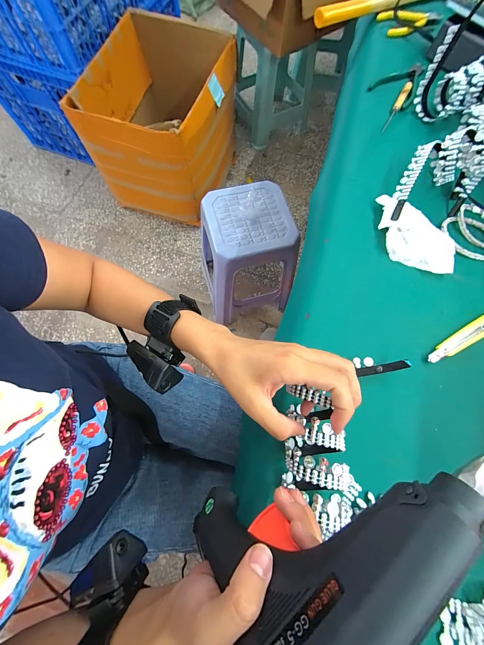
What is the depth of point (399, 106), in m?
0.404
